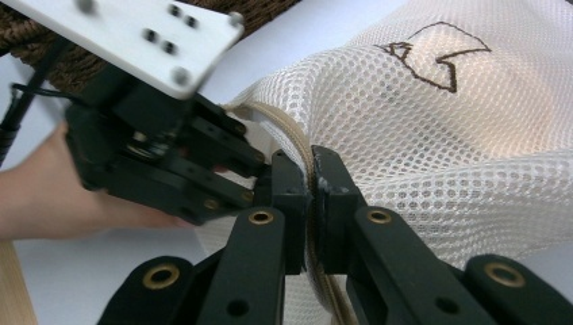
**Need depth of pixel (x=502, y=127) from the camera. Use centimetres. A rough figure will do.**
Roughly 18 cm.

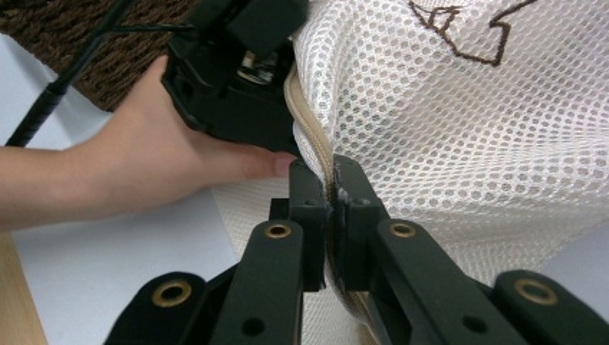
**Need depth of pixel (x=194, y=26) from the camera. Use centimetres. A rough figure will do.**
Roughly 13 cm.

